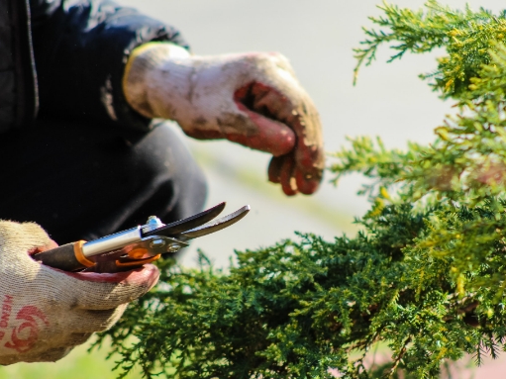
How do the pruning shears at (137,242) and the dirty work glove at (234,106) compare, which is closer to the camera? the pruning shears
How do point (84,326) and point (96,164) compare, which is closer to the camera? point (84,326)
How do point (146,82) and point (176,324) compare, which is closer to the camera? point (176,324)
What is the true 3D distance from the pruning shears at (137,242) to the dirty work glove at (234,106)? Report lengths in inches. 7.8 inches
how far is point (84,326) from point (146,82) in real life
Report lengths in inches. 9.9 inches
